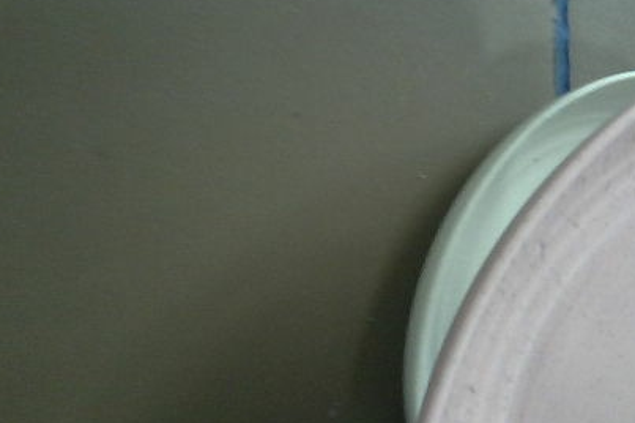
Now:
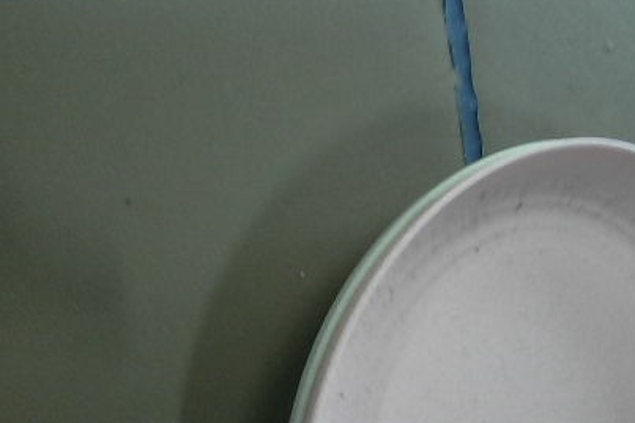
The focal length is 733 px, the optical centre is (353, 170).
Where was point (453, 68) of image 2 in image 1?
[553, 3]
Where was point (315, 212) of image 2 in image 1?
[440, 127]
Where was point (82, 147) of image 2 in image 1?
[272, 70]
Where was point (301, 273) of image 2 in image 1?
[427, 177]
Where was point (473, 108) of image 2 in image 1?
[565, 37]
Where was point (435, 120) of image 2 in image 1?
[535, 50]
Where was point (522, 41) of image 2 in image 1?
out of view
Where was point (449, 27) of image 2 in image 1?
out of view
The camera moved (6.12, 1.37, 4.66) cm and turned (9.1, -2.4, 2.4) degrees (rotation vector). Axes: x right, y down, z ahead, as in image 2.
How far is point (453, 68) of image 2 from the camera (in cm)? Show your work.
In image 1: (553, 3)
Lens distortion: small
Corrected for the turn = (553, 3) rotated by (-9.1, 2.4, -2.4) degrees = (576, 112)
Parallax in x = 576 − 453 = 123 px
Pixels from centre = 576 − 353 = 223 px
Depth = (focal length × move right − pixels from centre × move ahead) / parallax = (733 × 6.12 − 223 × 4.66) / 123 = (4485.96 − 1039.18) / 123 = 3446.78 / 123 = 28.0 cm
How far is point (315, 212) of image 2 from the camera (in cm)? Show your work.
In image 1: (440, 127)
Lens distortion: small
Corrected for the turn = (440, 127) rotated by (-9.1, 2.4, -2.4) degrees = (472, 239)
Parallax in x = 472 − 315 = 157 px
Pixels from centre = 472 − 353 = 119 px
Depth = (focal length × move right − pixels from centre × move ahead) / parallax = (733 × 6.12 − 119 × 4.66) / 157 = (4485.96 − 554.54) / 157 = 3931.42 / 157 = 25.0 cm
